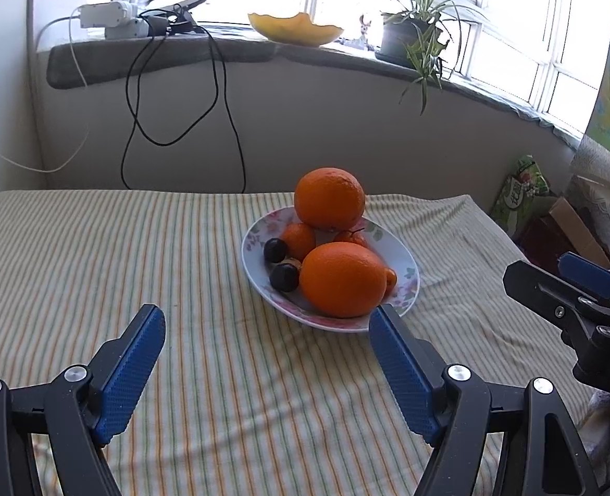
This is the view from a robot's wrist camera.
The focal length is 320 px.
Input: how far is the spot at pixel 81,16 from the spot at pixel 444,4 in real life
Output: Estimated: 758 mm.
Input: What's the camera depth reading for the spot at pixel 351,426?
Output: 209 mm.
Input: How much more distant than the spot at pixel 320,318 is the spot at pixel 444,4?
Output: My estimate is 245 mm.
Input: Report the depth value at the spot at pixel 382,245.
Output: Close to 354 mm.
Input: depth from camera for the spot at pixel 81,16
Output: Roughly 368 mm.
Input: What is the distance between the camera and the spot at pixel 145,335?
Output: Estimated at 91 mm.
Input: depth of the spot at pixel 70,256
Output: Roughly 272 mm.
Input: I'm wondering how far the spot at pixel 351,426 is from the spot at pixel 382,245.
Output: Somewhere around 204 mm.
